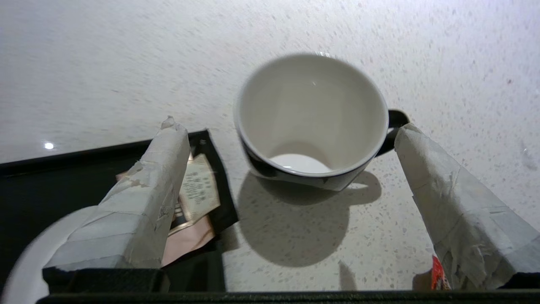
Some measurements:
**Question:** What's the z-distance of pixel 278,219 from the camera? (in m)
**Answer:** The range from the camera to pixel 278,219 is 0.223 metres.

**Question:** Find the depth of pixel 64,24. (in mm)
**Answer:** Pixel 64,24 lies at roughly 337 millimetres from the camera.

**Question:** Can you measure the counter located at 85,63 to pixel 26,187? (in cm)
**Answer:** Measured point to point, the counter located at 85,63 and pixel 26,187 are 15.0 centimetres apart.

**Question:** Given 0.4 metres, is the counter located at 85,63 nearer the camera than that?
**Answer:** Yes.

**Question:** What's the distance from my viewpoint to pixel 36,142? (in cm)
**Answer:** The depth of pixel 36,142 is 25.4 centimetres.

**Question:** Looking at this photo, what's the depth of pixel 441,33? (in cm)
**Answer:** Looking through the camera, pixel 441,33 is about 33.0 centimetres away.

